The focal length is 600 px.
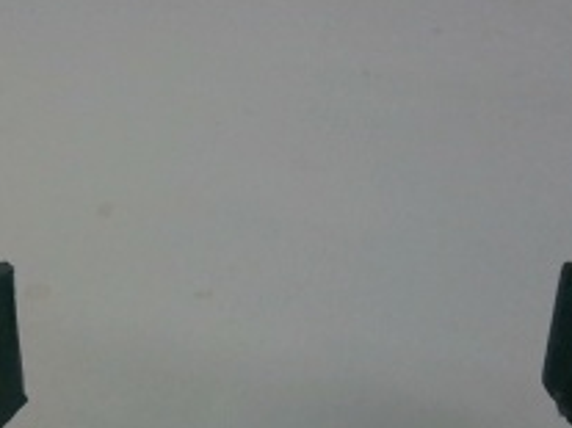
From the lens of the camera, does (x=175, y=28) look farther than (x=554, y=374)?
Yes

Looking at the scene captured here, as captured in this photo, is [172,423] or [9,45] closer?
[172,423]

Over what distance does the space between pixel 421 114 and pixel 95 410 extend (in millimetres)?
178

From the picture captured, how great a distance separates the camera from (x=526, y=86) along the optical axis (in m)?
0.277

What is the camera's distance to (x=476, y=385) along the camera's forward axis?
17.4 cm

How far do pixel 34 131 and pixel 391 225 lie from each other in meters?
0.166

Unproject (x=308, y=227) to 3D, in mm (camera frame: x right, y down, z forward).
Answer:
(7, 5, 219)

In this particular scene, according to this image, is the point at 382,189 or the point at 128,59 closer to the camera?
the point at 382,189

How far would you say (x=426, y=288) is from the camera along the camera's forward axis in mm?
199

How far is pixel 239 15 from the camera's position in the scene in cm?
33.8

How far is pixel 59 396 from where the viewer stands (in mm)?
172

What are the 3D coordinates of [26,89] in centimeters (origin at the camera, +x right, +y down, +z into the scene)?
(-13.2, -6.3, 29.6)

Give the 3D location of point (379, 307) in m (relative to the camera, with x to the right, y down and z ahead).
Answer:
(0.029, 0.030, 0.194)

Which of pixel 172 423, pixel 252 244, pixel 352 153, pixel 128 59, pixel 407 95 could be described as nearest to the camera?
pixel 172 423

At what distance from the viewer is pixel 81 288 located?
0.202 metres

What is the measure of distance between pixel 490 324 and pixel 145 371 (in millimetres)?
107

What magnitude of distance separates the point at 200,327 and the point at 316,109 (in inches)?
4.84

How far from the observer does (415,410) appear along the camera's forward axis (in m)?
0.169

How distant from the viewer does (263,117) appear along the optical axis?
0.269 metres

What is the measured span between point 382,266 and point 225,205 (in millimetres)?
64

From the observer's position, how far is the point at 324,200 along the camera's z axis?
22.9cm

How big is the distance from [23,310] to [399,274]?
128mm

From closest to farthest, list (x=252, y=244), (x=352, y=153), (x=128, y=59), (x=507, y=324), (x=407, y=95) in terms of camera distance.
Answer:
(x=507, y=324) → (x=252, y=244) → (x=352, y=153) → (x=407, y=95) → (x=128, y=59)
